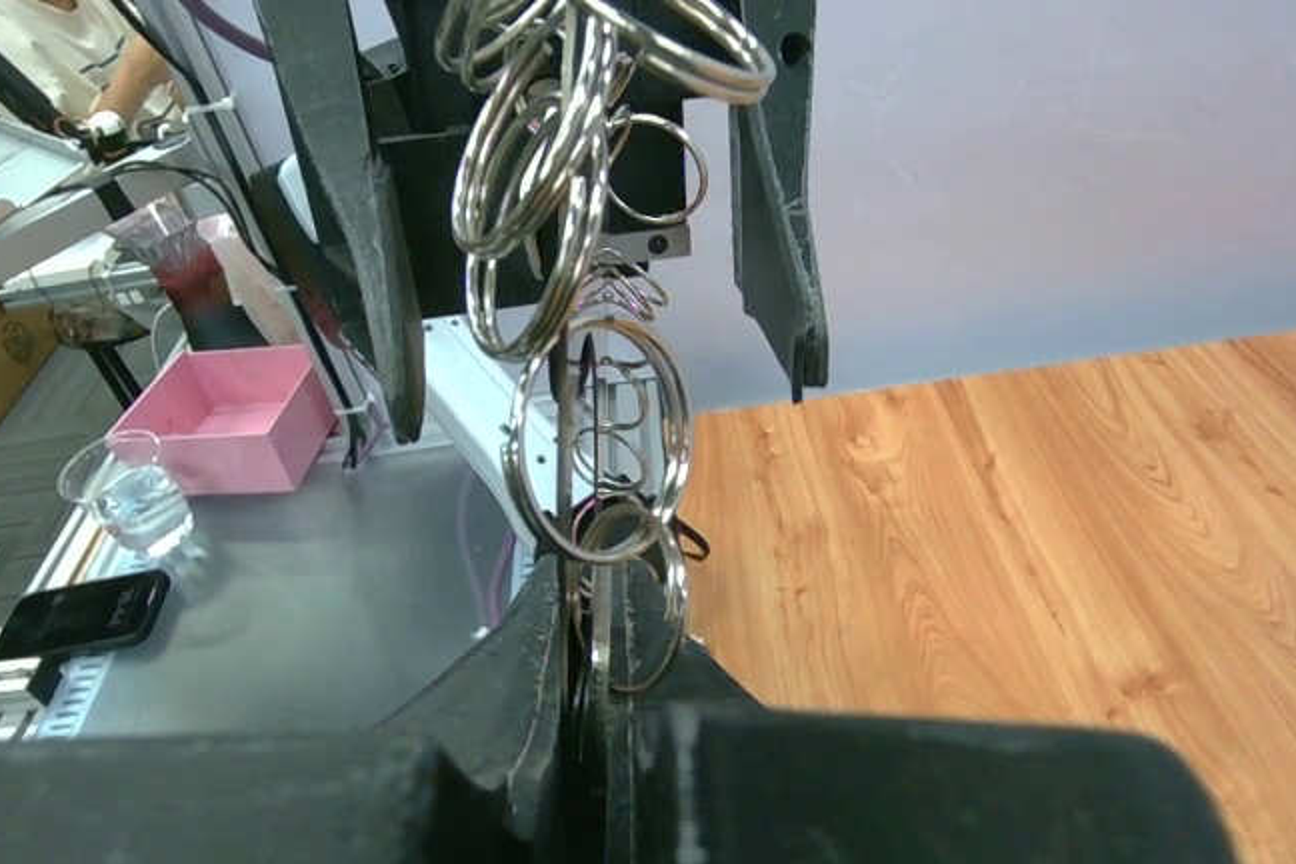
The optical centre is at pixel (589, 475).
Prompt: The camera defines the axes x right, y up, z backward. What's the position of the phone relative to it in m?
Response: (-0.425, -0.122, -0.723)

